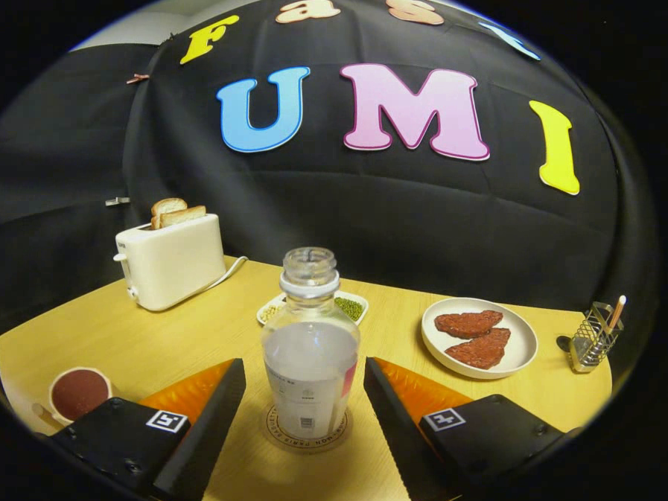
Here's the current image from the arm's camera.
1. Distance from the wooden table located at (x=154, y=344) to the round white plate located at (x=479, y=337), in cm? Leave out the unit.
48.8
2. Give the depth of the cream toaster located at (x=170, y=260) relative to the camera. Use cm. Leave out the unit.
35.7
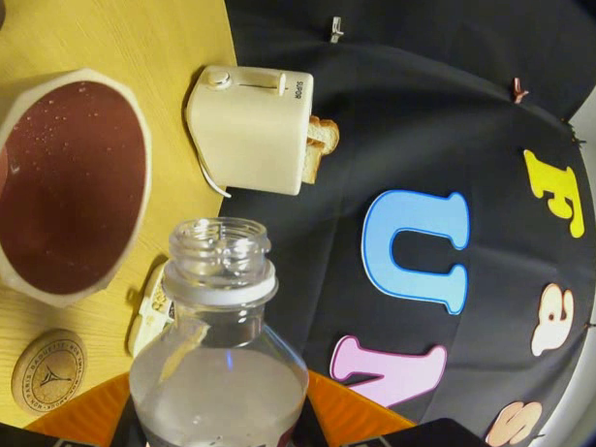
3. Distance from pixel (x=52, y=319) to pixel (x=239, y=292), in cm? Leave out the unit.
19.2
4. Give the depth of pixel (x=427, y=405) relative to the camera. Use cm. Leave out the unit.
60.2
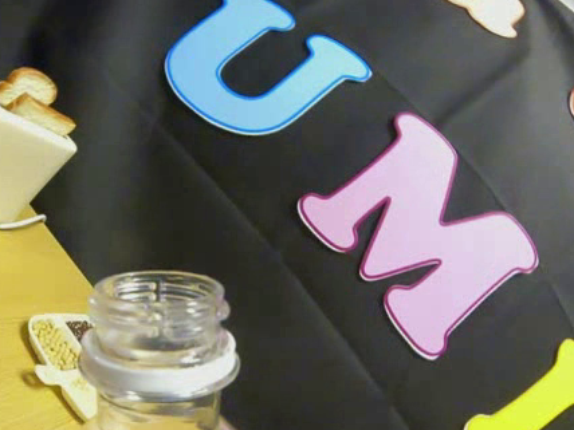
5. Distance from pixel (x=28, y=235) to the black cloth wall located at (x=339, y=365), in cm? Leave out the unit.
52.9
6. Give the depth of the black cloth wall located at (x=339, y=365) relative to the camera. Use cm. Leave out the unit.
64.7
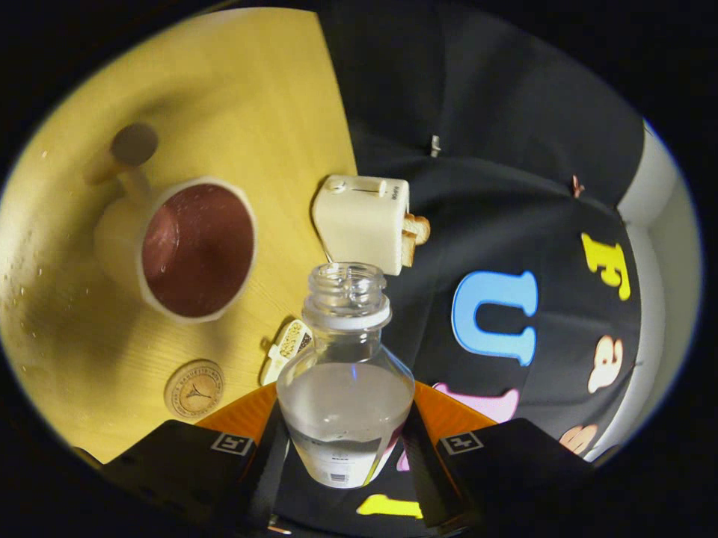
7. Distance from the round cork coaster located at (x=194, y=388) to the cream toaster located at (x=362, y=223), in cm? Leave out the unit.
35.0
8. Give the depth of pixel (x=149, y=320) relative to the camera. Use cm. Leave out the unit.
14.5
